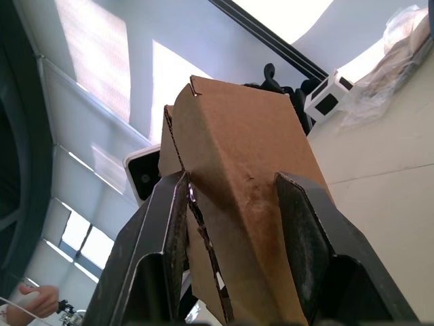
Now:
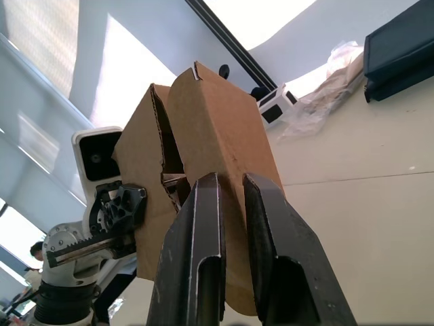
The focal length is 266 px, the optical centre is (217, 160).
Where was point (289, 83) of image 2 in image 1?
[342, 68]
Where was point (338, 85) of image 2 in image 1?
[400, 59]
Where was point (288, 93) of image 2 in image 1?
[342, 79]
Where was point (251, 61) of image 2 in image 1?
[296, 54]
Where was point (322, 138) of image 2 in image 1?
[389, 121]
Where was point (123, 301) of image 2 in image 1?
[198, 311]
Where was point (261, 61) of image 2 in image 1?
[307, 52]
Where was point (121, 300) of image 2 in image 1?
[196, 310]
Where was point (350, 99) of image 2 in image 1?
[418, 71]
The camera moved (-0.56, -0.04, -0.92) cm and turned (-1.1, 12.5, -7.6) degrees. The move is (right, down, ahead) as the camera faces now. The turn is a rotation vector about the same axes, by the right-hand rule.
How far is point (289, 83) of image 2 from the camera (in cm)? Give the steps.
Same point in image 1: (342, 68)
Lens distortion: small
Without the rotation = (342, 68) rotated by (1.1, -12.5, 7.6) degrees = (288, 82)
Shift in x = 288 − 289 = -1 px, too small to triangulate
Depth ≈ 72.4 cm
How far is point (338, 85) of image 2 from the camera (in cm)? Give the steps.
Same point in image 1: (400, 59)
Lens distortion: small
Without the rotation = (400, 59) rotated by (1.1, -12.5, 7.6) degrees = (336, 84)
Shift in x = 336 − 338 = -2 px, too small to triangulate
Depth ≈ 53.0 cm
